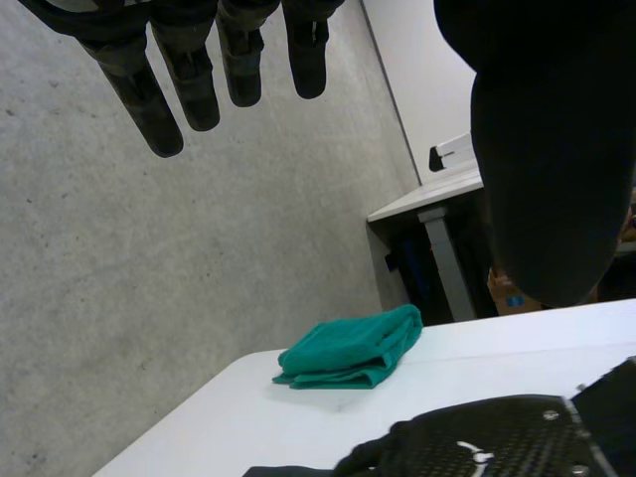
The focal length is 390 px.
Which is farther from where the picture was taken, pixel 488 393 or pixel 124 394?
pixel 124 394

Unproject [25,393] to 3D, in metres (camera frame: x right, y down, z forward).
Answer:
(-0.429, 0.221, 0.565)

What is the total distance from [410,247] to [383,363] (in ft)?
4.759

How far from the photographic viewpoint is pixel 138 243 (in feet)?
2.560

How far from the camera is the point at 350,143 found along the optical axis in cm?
181.5

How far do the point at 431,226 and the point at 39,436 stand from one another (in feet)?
4.651

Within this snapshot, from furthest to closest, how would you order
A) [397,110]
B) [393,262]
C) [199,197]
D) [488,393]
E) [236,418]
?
[397,110]
[393,262]
[199,197]
[236,418]
[488,393]

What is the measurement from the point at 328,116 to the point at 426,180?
110.2 centimetres

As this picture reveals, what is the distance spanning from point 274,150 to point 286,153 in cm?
6.4

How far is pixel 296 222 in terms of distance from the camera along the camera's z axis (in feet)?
4.198

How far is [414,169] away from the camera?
2.645 m

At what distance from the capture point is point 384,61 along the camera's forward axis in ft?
8.178

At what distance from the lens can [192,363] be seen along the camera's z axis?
2.689 ft

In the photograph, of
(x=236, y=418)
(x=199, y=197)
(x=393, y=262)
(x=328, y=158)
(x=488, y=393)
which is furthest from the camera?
(x=393, y=262)

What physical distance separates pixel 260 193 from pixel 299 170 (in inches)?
10.38

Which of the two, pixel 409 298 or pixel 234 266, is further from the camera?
pixel 409 298

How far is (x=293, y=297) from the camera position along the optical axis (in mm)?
1171

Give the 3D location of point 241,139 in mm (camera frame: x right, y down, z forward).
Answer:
(-225, -298, 1137)

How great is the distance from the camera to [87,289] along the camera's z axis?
0.676 metres

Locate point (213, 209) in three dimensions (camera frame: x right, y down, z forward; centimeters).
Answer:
(-26.5, -8.2, 97.6)

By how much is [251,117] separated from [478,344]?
3.071 ft

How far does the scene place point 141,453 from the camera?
2.035 ft
